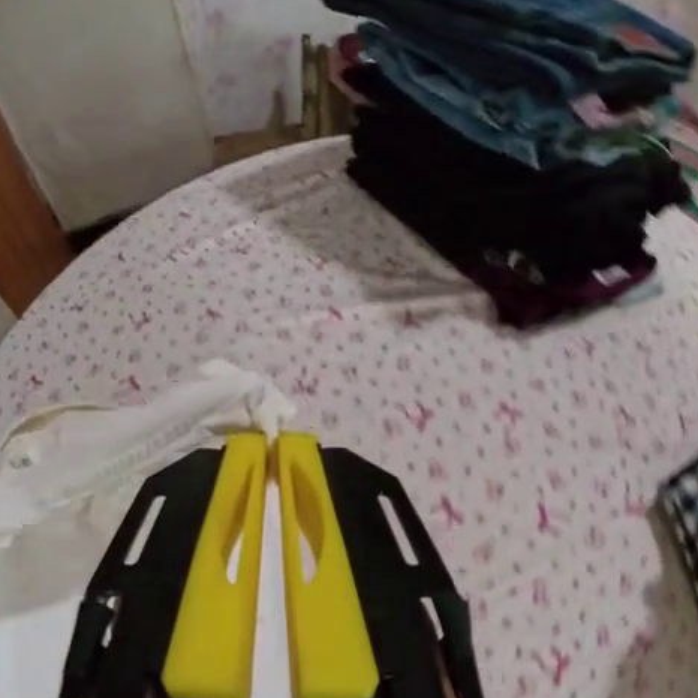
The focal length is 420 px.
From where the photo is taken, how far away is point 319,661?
5.4 centimetres

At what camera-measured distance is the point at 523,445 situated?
393 millimetres

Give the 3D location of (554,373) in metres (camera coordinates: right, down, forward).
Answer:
(0.232, 0.019, 0.453)

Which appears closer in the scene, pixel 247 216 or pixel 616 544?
pixel 616 544

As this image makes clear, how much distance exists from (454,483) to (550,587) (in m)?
0.127

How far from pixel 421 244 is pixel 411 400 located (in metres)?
0.256

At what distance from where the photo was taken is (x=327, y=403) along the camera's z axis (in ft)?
1.346

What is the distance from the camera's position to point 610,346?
48.8 centimetres

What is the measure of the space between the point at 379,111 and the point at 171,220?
353 millimetres

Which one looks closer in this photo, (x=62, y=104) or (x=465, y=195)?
(x=465, y=195)

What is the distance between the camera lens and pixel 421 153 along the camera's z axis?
0.537 metres

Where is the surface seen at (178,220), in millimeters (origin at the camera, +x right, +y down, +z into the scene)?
(-258, -212, 623)

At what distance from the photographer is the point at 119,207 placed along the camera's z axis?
6.464ft

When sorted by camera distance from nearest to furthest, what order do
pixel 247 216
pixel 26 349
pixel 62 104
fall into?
pixel 26 349, pixel 247 216, pixel 62 104

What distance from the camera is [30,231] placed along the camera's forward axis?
1.535m

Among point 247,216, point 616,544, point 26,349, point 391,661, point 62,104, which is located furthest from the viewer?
point 62,104

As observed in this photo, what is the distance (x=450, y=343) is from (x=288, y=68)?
6.166ft

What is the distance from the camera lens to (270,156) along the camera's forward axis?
75.8 cm

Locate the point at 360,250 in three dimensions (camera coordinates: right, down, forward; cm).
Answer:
(1.7, -13.2, 56.9)

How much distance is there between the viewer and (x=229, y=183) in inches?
27.40

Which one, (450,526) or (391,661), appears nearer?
(391,661)

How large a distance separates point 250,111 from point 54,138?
3.119 ft

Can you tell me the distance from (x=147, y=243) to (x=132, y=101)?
5.280 feet
